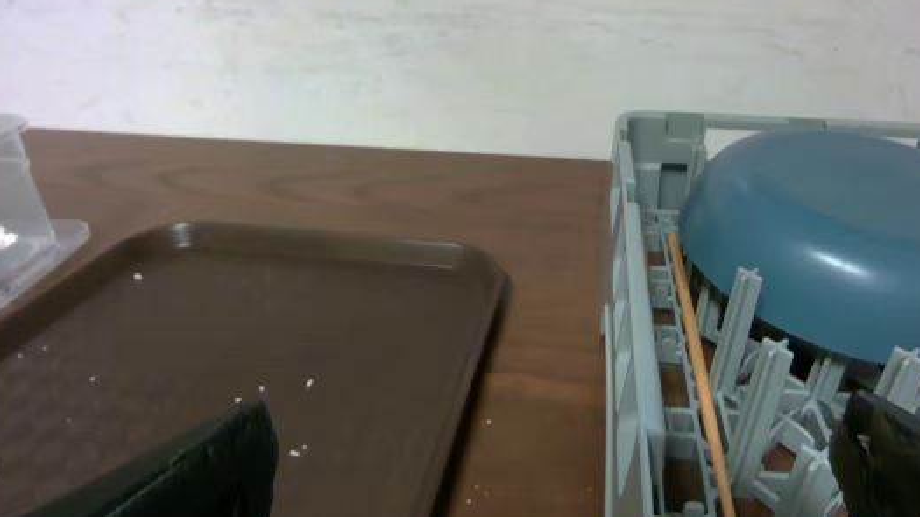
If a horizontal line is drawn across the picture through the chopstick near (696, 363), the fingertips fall below it.
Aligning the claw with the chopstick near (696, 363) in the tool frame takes 8cm to the right and 13cm down.
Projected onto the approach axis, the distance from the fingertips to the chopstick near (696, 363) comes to 19cm.
